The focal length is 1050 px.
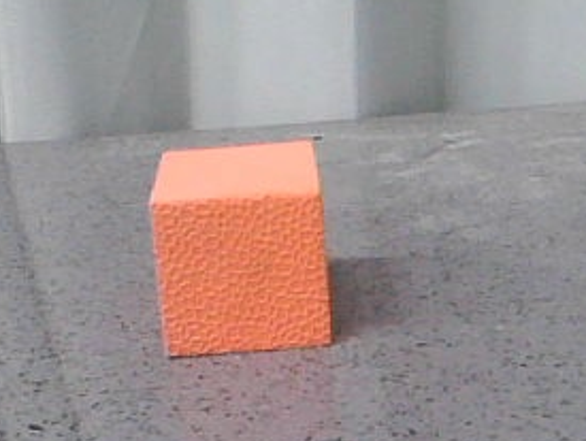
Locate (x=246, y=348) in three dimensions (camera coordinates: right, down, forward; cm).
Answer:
(-1.7, 4.6, 37.5)

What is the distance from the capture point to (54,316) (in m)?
0.418

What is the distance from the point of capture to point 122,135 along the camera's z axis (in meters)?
0.671

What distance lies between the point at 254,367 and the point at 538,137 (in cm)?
30.0

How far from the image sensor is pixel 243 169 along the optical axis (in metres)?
0.384

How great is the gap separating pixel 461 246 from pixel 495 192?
0.073 meters

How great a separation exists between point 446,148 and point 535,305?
0.215 m

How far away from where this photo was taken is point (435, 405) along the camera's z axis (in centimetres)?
33.2

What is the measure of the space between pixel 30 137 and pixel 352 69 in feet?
0.686

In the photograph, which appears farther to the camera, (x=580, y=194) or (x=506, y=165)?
(x=506, y=165)

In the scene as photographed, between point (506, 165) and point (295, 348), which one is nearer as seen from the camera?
point (295, 348)

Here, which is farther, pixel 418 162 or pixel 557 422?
pixel 418 162

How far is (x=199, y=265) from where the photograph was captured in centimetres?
36.4

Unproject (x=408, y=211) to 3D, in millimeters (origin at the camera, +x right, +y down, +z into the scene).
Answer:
(56, -4, 505)

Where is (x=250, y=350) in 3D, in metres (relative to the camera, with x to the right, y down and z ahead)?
(-0.015, 0.047, 0.376)

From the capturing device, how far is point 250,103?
681mm

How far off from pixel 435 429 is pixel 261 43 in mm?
393

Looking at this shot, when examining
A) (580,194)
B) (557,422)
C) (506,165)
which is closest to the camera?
(557,422)

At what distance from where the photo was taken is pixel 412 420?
325 millimetres

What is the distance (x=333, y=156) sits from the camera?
1.970ft

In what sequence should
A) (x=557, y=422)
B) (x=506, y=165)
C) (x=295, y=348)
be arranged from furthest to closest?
(x=506, y=165) > (x=295, y=348) > (x=557, y=422)

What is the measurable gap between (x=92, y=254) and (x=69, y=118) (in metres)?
0.217

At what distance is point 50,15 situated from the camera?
2.127 feet
